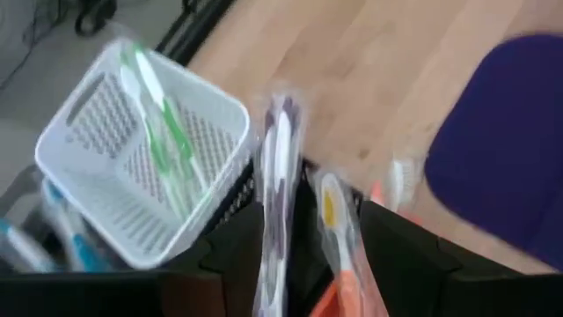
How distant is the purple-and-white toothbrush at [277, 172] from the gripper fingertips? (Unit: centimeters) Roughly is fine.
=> 10cm.
